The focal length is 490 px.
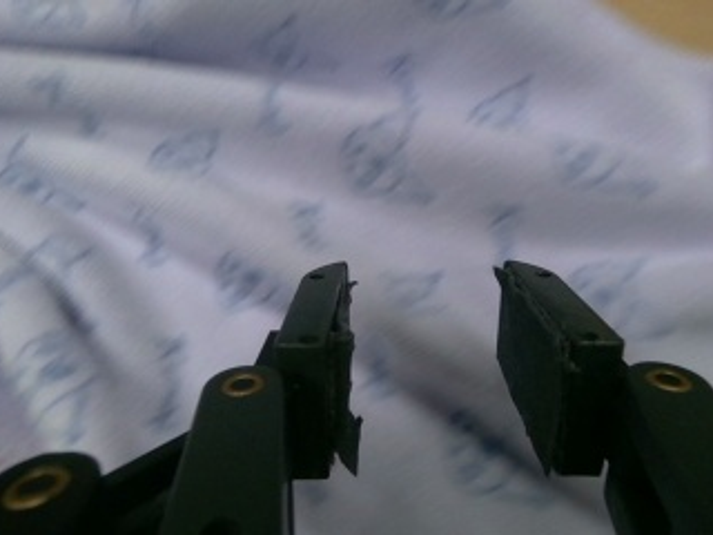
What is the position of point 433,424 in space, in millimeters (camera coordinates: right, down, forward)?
(23, 47, 143)

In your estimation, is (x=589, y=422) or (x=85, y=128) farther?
(x=85, y=128)

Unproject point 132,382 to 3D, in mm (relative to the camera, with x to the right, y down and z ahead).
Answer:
(-68, 35, 152)

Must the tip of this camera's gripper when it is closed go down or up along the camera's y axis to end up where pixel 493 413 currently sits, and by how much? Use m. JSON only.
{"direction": "down", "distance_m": 0.034}

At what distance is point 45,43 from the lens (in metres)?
0.194

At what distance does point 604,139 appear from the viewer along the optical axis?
0.167 m

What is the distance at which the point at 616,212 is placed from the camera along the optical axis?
15.8cm

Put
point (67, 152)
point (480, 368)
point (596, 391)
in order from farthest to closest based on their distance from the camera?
1. point (67, 152)
2. point (480, 368)
3. point (596, 391)

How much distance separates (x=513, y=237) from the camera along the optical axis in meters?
0.163

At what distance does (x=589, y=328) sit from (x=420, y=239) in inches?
3.79

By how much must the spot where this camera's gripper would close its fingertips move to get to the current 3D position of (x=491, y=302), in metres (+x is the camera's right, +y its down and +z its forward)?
(0.027, 0.004, 0.038)

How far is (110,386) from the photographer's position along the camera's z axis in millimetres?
151

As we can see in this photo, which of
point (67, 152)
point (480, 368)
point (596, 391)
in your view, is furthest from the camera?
point (67, 152)

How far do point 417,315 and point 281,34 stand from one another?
12.0 cm

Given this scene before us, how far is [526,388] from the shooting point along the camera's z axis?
0.277 feet

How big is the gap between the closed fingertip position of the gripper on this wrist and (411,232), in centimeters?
5.8

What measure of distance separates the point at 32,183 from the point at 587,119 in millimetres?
204

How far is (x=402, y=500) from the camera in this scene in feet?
0.444

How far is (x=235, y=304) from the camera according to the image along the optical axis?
0.529 ft

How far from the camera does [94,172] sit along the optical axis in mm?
178

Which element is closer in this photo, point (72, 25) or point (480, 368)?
point (480, 368)

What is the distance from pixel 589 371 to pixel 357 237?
0.106 metres

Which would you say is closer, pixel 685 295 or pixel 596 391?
pixel 596 391

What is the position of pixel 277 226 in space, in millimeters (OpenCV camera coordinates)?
(-27, -14, 168)

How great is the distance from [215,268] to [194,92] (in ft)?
0.221

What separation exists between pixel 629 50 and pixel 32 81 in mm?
225

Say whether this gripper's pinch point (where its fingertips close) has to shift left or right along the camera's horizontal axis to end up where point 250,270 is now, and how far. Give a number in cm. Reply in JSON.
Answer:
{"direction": "left", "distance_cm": 5.0}
